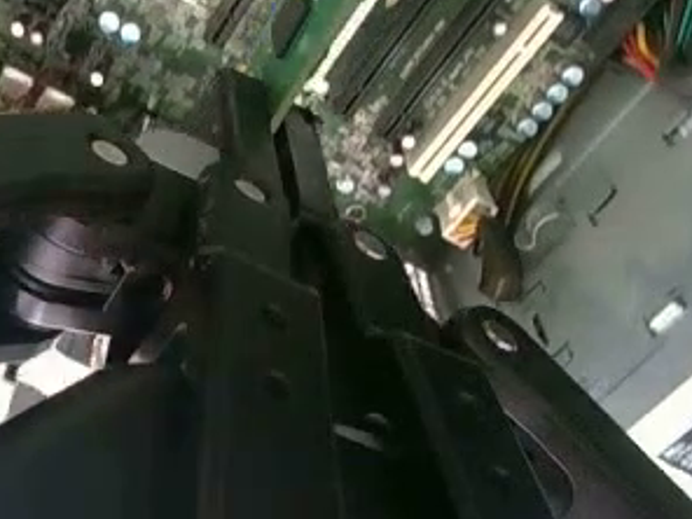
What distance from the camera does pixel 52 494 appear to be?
7.1cm

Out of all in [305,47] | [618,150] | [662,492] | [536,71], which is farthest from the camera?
[536,71]

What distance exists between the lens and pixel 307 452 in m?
0.081

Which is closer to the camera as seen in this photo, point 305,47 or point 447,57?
point 305,47

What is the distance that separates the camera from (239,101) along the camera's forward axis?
0.494 ft

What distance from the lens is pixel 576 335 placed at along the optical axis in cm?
33.7

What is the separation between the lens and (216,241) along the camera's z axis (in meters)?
0.108

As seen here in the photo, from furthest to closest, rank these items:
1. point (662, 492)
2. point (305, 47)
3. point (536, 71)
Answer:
point (536, 71) > point (305, 47) > point (662, 492)

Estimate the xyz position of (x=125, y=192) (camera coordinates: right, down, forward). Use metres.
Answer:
(-0.027, -0.008, 0.110)

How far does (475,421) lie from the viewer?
99 millimetres

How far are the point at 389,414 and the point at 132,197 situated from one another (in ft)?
0.130

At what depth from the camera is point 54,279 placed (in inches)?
4.36

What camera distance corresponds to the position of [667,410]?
0.958ft

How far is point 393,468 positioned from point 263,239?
0.107ft

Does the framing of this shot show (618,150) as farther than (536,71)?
No

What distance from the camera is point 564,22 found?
367mm

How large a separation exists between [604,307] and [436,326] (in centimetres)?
21.6

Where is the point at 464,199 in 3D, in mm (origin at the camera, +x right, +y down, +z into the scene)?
(48, -26, 400)

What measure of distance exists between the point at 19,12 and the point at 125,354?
0.914ft

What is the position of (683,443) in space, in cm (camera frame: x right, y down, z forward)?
(9.8, 5.4, 29.9)

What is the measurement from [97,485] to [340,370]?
0.045 m

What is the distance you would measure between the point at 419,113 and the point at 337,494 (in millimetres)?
323
